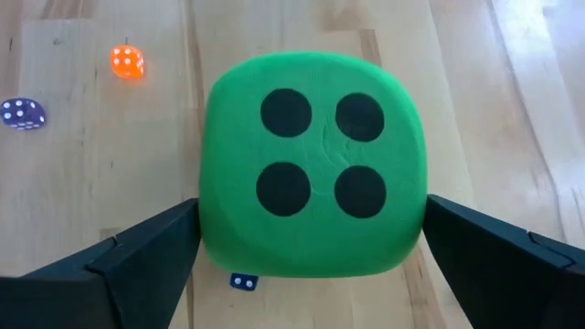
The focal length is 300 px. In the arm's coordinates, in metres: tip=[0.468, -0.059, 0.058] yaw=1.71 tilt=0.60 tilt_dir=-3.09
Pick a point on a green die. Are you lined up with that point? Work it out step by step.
Green die: pixel (313, 188)
Where the gripper would land if lowered vertically: (320, 212)
Gap right in the picture ≈ -0.004 m
Gap up in the picture ≈ 0.007 m
Picture right, in the arm's axes = (cos(yaw), sin(yaw)) = (cos(1.71), sin(1.71)) = (-0.139, 0.990)
Picture up, in the arm's axes = (-sin(yaw), cos(yaw)) = (-0.990, -0.139)
Move = gap right * picture right + gap up * picture up = -0.004 * (-0.139, 0.990) + 0.007 * (-0.990, -0.139) = (-0.006, -0.005) m
Goal = tip + move = (0.468, -0.059) + (-0.006, -0.005) = (0.462, -0.064) m
Length of the move = sqrt((-0.006)^2 + (-0.005)^2) = 0.008 m
Lined up (within 0.02 m)? 0.008 < 0.02, so yes
